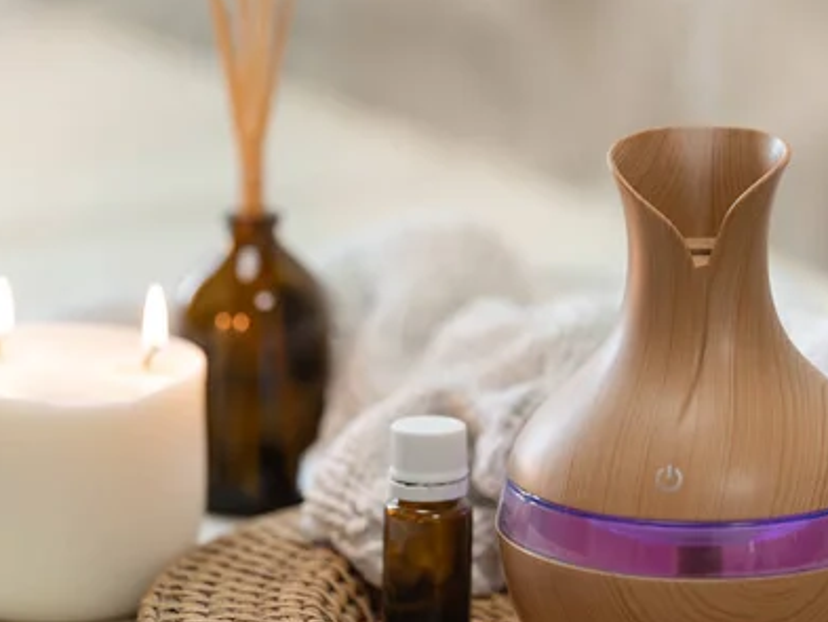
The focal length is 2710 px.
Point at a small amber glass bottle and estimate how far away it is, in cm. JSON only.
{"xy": [258, 367], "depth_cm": 86.2}
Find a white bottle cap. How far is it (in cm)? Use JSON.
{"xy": [428, 458], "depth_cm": 72.6}
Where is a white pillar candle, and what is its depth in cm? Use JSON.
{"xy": [51, 464], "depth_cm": 76.3}
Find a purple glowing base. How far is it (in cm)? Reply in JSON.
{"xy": [700, 538], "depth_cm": 67.2}
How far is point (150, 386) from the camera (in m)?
0.78
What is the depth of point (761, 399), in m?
0.68
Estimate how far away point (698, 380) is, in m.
0.69
